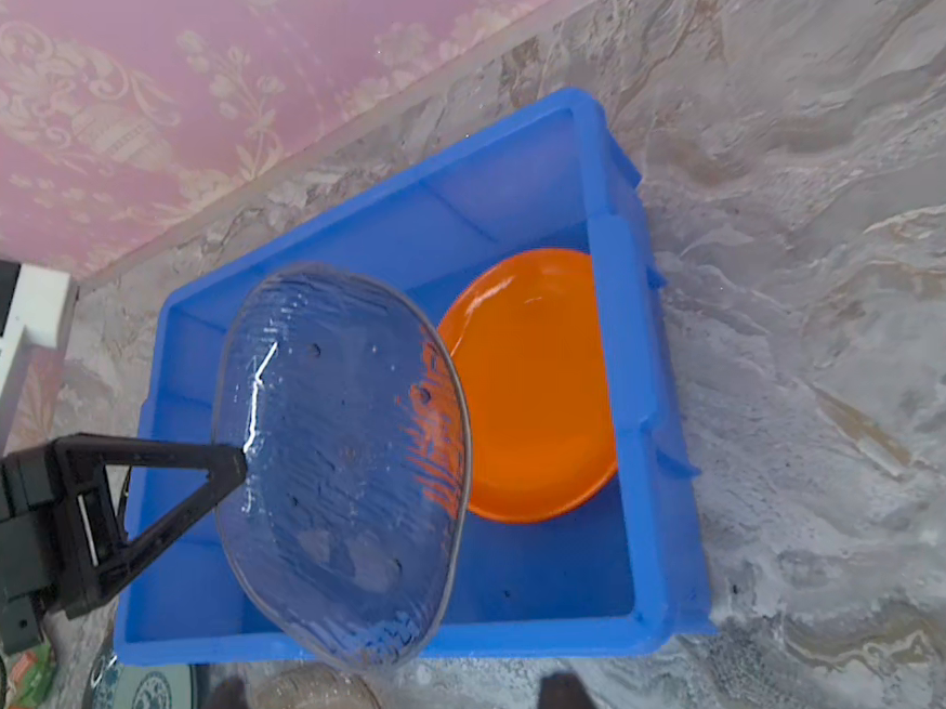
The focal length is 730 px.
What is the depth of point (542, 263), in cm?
43.3
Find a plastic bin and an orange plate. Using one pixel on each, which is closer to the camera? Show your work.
Plastic bin: at (525, 633), depth ≈ 29.0 cm
Orange plate: at (537, 385), depth ≈ 41.8 cm
Comparison: 29.0 < 41.8
Closer to the camera: plastic bin
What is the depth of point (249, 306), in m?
0.333
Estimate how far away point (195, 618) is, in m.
0.502
